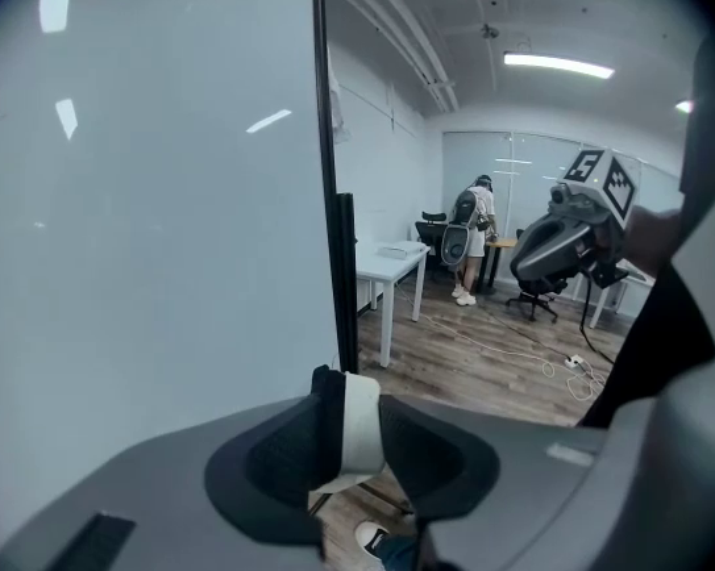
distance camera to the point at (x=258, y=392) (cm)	18
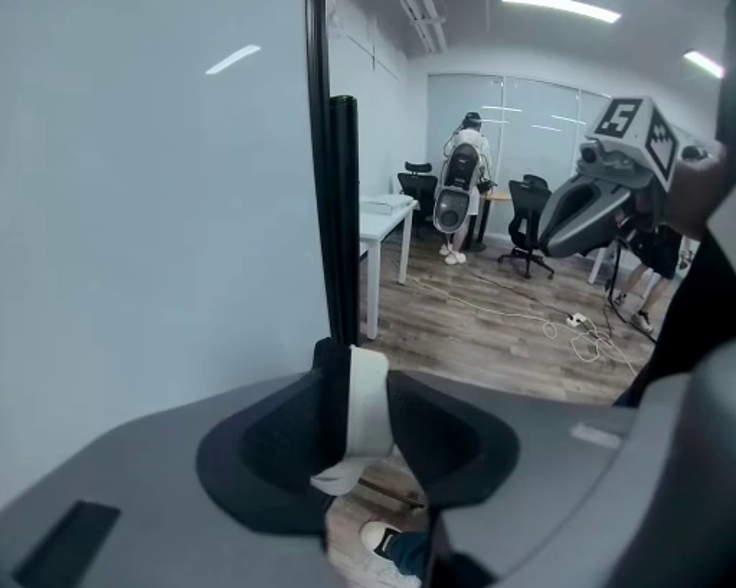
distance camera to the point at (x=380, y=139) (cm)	199
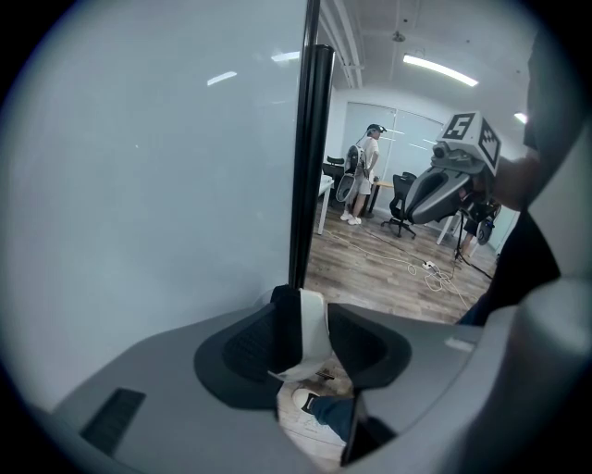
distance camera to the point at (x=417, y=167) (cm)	228
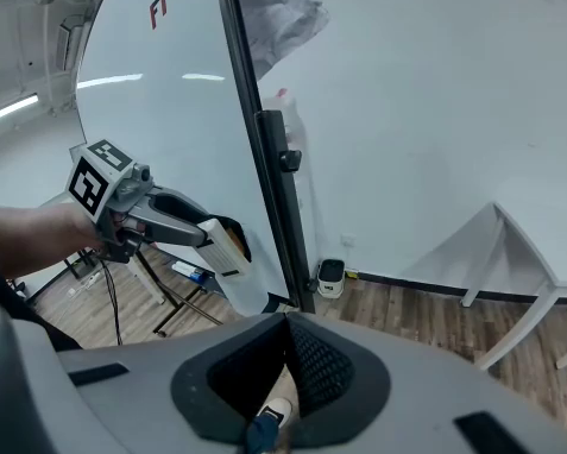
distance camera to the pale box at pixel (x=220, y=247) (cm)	25
